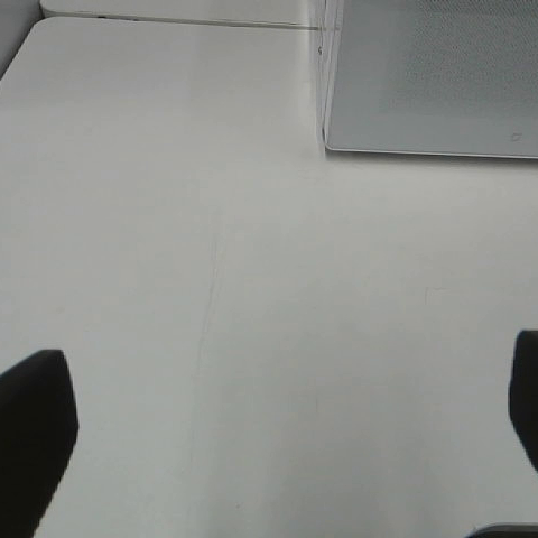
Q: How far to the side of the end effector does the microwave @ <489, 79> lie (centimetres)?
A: About 17.2cm to the right, I think.
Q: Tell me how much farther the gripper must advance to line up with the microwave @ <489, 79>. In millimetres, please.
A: 394mm forward.
